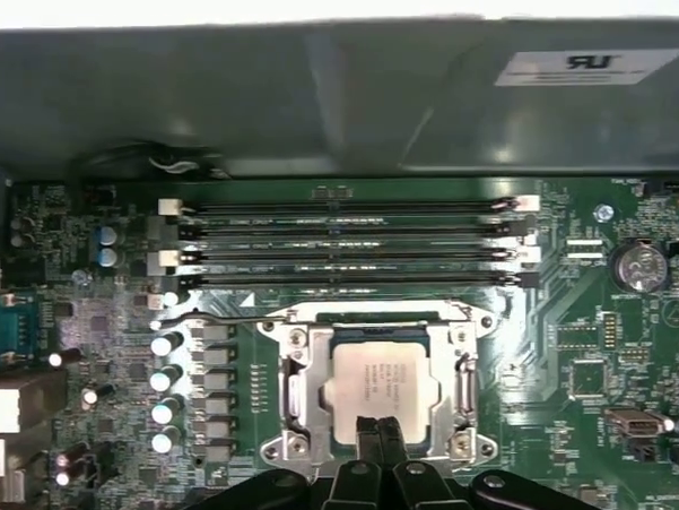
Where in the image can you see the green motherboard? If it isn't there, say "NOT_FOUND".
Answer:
597,320
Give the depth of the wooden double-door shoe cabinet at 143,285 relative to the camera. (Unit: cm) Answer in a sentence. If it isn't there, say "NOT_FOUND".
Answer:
NOT_FOUND
